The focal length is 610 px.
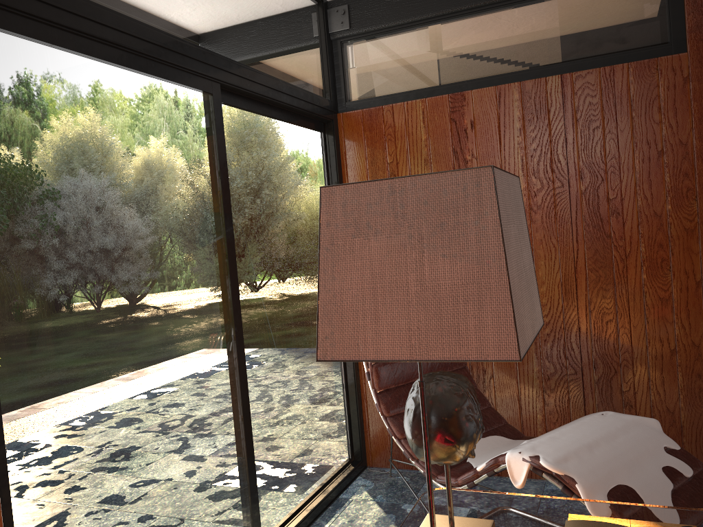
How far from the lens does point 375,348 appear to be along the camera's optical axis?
922 mm

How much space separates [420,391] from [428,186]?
1.02 ft

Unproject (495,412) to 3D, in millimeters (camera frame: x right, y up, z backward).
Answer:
(638, -662, -2700)

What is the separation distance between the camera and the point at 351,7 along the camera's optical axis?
3252 millimetres

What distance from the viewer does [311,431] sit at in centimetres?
296

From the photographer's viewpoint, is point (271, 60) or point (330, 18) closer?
point (271, 60)

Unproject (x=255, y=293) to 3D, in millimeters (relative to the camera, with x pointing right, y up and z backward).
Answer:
(-406, -127, -2580)

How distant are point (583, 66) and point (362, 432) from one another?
2.19 metres

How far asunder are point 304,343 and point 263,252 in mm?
548

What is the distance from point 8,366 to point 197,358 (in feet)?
2.38

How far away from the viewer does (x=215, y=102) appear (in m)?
2.31

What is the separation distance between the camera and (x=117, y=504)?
1.75 m

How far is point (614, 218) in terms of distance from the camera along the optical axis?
2.83 m

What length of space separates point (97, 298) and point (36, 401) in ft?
1.07

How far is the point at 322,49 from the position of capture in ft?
10.7

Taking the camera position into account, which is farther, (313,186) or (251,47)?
(313,186)

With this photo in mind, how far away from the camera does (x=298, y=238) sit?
117 inches

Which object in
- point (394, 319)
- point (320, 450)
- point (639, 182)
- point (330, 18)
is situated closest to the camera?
point (394, 319)

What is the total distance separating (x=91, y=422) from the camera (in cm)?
169

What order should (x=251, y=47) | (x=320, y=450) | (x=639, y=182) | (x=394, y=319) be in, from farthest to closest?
(x=320, y=450) > (x=639, y=182) > (x=251, y=47) > (x=394, y=319)

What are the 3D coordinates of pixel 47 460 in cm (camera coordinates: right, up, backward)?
(-77, -50, -155)

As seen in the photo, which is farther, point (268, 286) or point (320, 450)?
point (320, 450)

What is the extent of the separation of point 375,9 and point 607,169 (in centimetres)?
144
